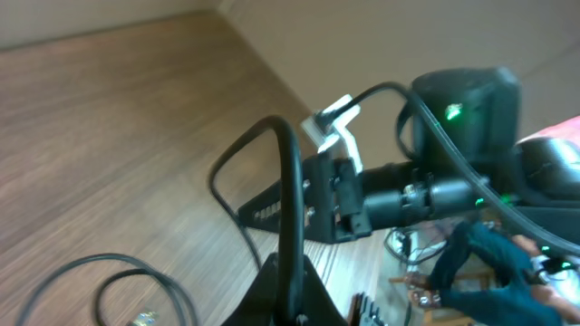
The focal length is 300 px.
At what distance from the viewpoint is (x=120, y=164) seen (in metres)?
0.437

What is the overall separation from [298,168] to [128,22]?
0.651 meters

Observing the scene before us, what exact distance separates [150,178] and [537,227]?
1.542ft

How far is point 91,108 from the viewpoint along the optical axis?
448 mm

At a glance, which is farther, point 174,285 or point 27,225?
point 174,285

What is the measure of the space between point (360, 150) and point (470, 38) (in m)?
0.397

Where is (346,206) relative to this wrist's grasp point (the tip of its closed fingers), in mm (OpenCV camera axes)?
(45, -1, 135)

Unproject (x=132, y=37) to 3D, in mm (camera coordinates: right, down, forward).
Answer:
(-308, -247, 569)

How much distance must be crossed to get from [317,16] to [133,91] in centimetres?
48.0

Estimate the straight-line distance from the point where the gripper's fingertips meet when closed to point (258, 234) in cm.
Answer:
46.0

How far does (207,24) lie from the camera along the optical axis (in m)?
0.748

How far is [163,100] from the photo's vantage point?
0.546m

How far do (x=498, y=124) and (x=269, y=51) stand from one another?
2.356 ft

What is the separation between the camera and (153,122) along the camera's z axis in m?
0.509

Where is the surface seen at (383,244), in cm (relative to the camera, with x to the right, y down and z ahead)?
(25.5, 22.0, 80.2)

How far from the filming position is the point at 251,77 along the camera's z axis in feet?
2.514

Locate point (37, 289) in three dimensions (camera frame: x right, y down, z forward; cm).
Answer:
(-27.4, 13.7, 31.5)

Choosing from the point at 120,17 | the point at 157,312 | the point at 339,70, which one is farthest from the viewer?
the point at 339,70

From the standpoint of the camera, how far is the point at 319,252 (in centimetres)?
62.3

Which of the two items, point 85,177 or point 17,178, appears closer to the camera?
point 17,178

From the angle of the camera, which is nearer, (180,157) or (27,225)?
(27,225)

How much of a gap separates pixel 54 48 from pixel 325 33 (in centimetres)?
57.1

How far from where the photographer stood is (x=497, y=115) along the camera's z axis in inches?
8.21

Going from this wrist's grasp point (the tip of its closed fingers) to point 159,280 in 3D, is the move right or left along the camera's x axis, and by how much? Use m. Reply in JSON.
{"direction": "left", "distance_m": 0.178}

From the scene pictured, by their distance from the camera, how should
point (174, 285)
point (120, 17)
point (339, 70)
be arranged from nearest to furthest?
point (174, 285) < point (120, 17) < point (339, 70)

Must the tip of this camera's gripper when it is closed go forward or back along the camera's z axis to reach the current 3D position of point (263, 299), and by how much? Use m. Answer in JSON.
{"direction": "back", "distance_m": 0.032}

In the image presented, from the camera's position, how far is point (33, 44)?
0.437 m
